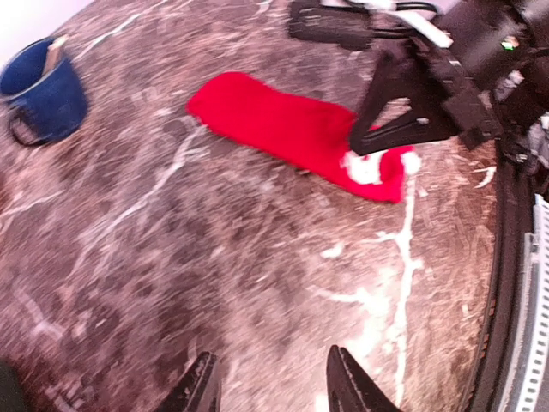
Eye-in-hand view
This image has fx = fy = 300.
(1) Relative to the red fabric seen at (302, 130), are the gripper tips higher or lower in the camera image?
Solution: lower
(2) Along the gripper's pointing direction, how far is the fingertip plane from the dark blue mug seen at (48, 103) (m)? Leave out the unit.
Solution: 0.172
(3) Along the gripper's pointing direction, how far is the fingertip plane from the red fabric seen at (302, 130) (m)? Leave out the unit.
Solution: 0.217
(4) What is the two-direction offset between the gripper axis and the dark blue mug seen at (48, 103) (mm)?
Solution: left: 208; up: 87
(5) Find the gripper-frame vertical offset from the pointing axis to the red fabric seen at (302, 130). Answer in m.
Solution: up: 0.040
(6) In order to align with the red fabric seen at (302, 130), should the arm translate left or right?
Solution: right
